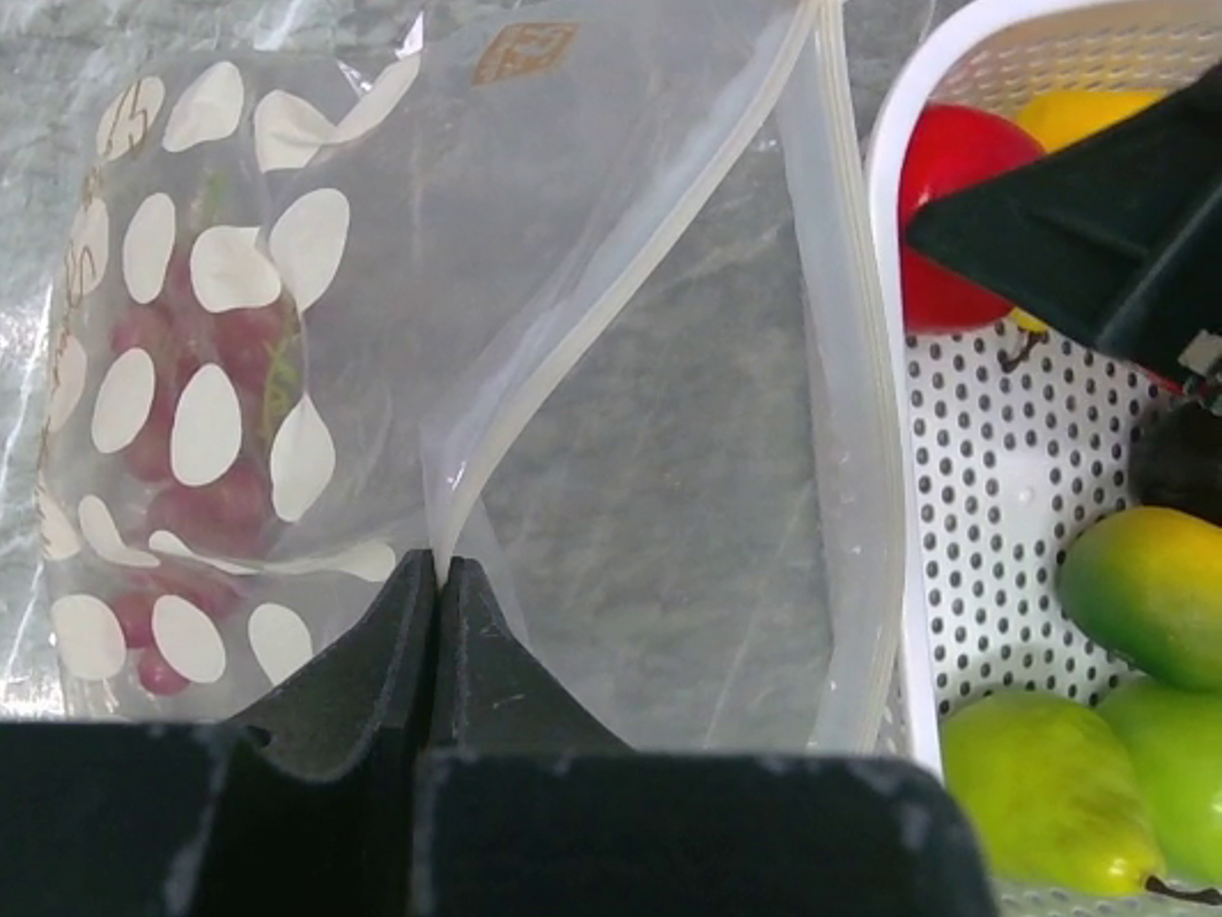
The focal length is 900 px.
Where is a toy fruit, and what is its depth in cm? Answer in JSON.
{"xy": [1142, 573], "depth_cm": 33.3}
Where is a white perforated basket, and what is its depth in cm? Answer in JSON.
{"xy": [1016, 458], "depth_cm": 37.6}
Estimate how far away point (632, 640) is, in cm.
35.2
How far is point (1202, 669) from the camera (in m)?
0.335
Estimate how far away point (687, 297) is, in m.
0.348
